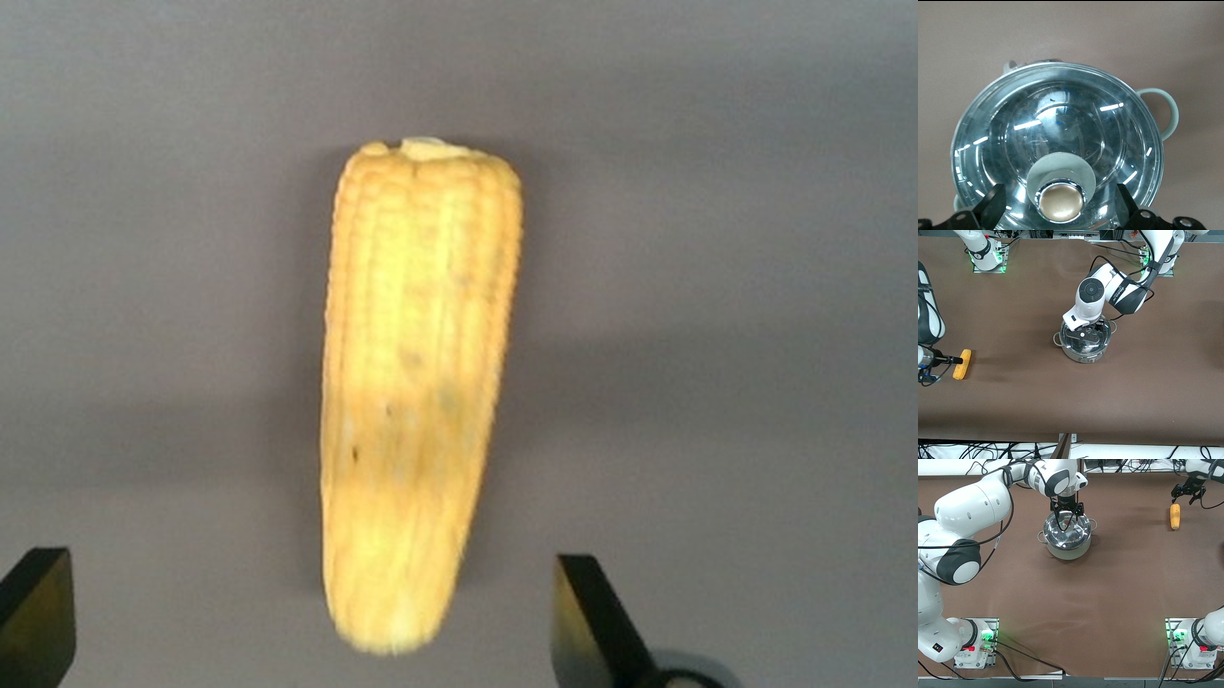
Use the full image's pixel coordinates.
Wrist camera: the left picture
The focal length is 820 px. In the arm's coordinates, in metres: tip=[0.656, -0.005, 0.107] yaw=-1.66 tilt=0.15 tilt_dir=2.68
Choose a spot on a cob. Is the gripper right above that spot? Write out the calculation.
Cob: at (412, 389)
Spot straight below the gripper: (346, 435)
Gap right in the picture ≈ 0.019 m
Gap up in the picture ≈ 0.016 m
Picture right, in the arm's axes = (cos(yaw), sin(yaw)) = (cos(-1.66), sin(-1.66)) = (-0.089, -0.996)
Picture up, in the arm's axes = (-sin(yaw), cos(yaw)) = (0.996, -0.089)
Move = gap right · picture right + gap up · picture up = 0.019 · (-0.089, -0.996) + 0.016 · (0.996, -0.089) = (0.014, -0.020) m
Goal = tip + move = (0.656, -0.005) + (0.014, -0.020) = (0.670, -0.025) m
Length of the move = √(0.014² + (-0.020)²) = 0.024 m
Lined up (within 0.02 m)? 0.024 ≥ 0.02, so no
